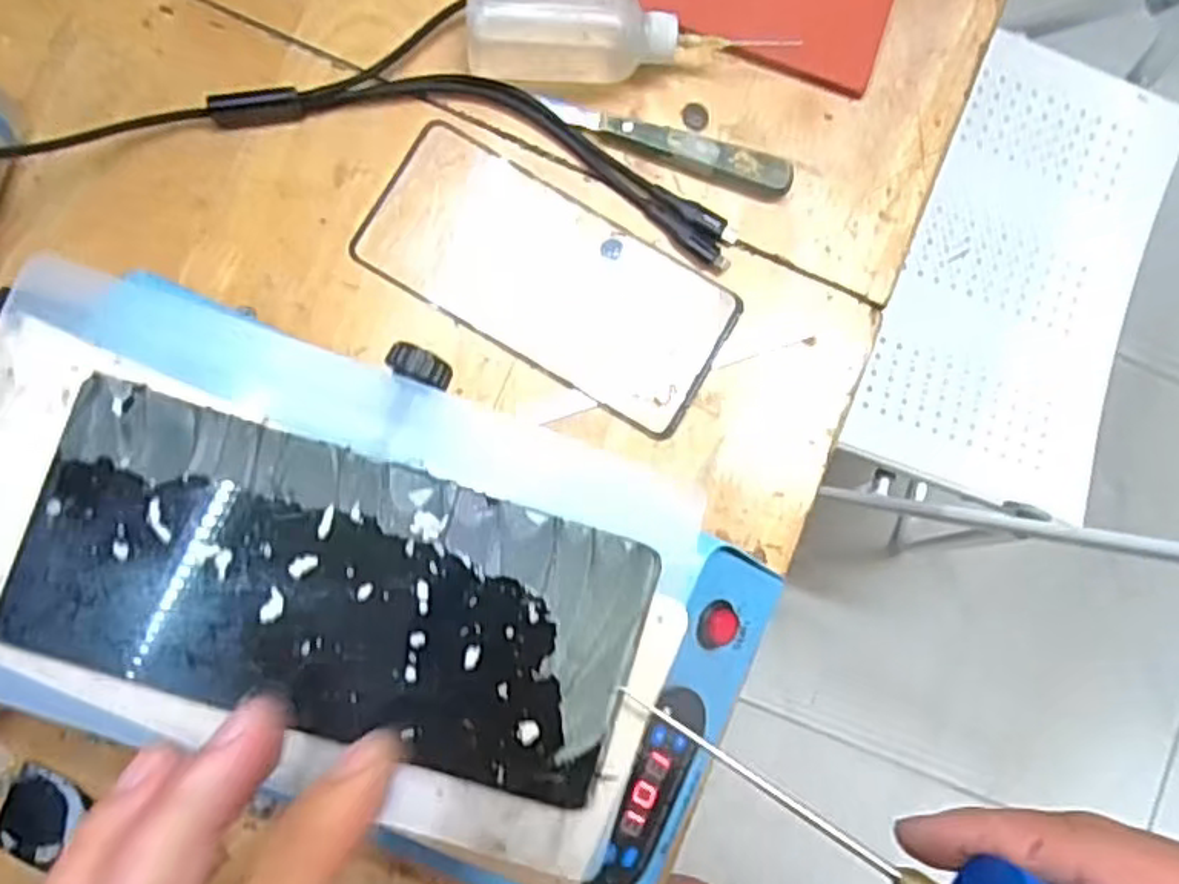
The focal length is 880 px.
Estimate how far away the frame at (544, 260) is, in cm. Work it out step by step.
Edges: (386, 185), (708, 374)
Physical span across the line of sight ≈ 15.7 cm
Span in the image = √((708 − 386)² + (374 − 185)²) = 373 px
Distance from the camera = focal length × physical span ÷ span in the image = 880 × 15.7 ÷ 373 = 37.0 cm
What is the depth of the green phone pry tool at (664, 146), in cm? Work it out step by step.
Edges: (537, 99), (793, 174)
Physical span across the line of sight ≈ 11.3 cm
Span in the image = √((793 − 537)² + (174 − 99)²) = 267 px
Distance from the camera = focal length × physical span ÷ span in the image = 880 × 11.3 ÷ 267 = 37.2 cm
